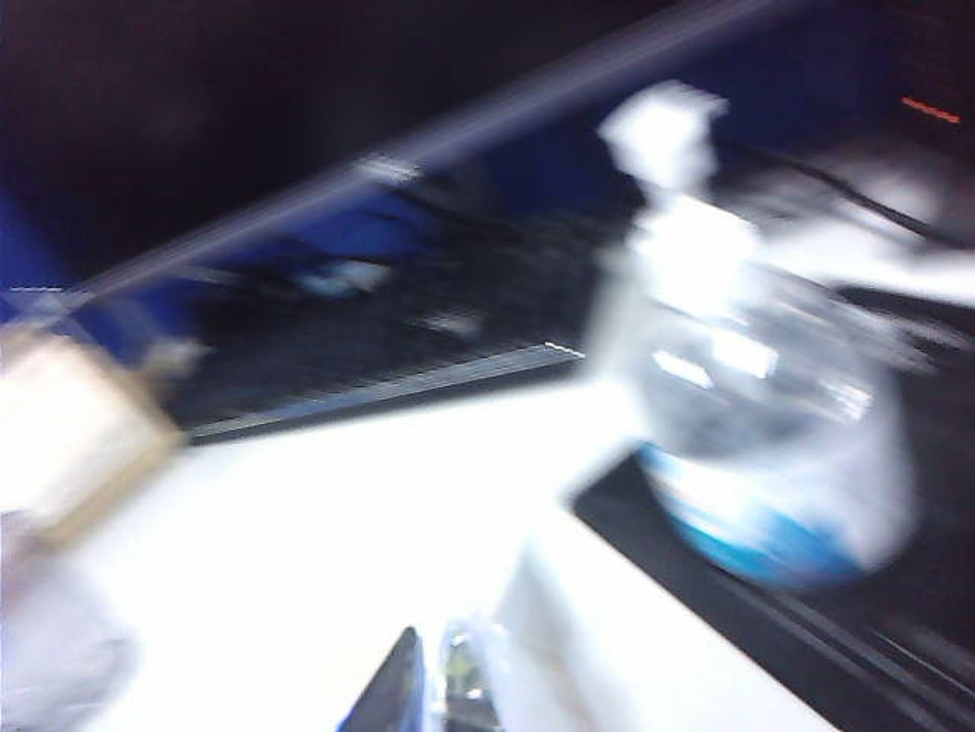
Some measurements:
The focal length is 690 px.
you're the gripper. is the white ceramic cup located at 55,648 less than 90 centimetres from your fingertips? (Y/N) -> Y
